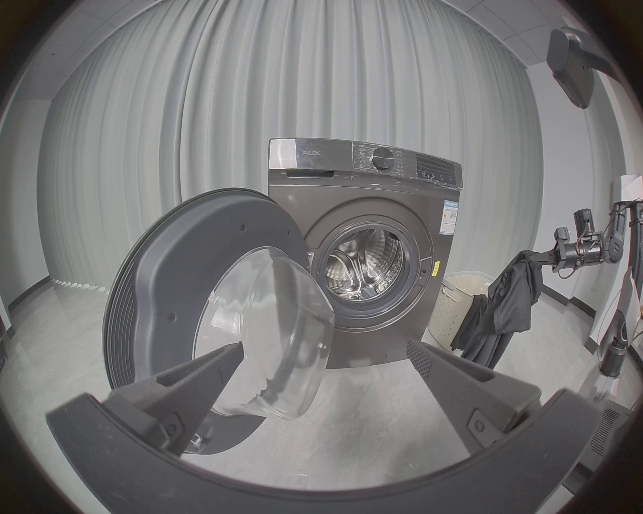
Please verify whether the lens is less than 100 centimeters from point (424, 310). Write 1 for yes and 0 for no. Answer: 1
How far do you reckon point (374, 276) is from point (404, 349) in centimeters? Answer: Around 37.7 centimeters.
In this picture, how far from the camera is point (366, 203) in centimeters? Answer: Around 45.9 centimeters.
